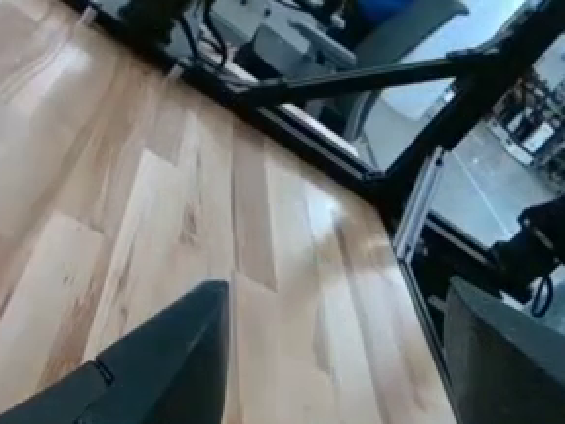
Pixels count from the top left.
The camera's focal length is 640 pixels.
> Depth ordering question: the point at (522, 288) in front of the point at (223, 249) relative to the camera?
No.
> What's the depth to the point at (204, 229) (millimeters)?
503 mm.
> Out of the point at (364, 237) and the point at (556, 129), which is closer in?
The point at (364, 237).
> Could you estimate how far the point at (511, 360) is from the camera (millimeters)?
81 mm.
